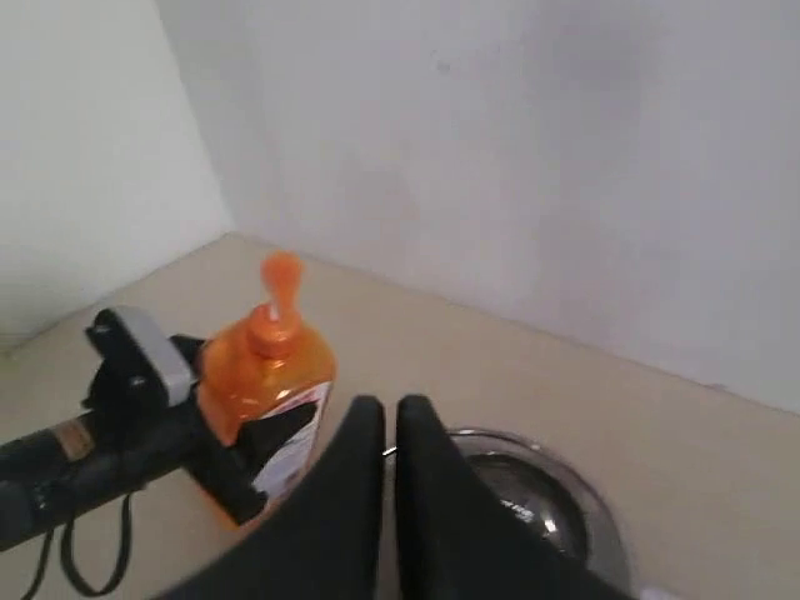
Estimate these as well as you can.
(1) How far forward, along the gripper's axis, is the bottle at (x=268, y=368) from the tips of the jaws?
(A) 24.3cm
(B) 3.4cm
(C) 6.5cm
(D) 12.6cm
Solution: A
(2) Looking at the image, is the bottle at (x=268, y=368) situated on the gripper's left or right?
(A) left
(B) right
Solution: A
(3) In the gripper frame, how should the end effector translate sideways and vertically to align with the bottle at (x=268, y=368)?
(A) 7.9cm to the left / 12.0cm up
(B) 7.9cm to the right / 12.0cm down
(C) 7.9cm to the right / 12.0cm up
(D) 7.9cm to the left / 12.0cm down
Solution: D
